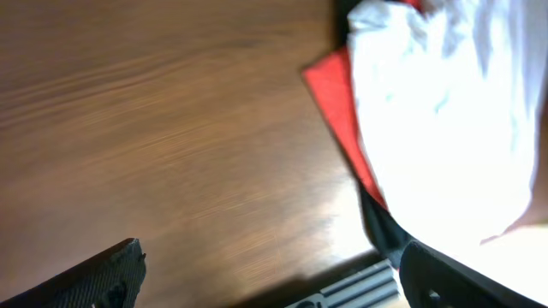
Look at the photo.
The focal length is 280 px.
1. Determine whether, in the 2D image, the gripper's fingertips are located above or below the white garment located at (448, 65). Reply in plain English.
The gripper's fingertips appear below the white garment located at (448, 65) in the 2D image.
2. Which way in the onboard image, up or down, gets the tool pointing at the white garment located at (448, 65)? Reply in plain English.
Pointing the TCP at the white garment means moving it in the image up.
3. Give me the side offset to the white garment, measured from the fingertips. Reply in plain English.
The side-to-side move that centers the gripper on the white garment is 22.2 centimeters right.
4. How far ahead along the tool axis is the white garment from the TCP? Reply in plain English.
Along where the gripper points, the separation between its tips and the white garment is 29.4 centimeters.
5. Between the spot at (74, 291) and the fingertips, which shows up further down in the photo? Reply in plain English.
The spot at (74, 291) is further down in the photo.
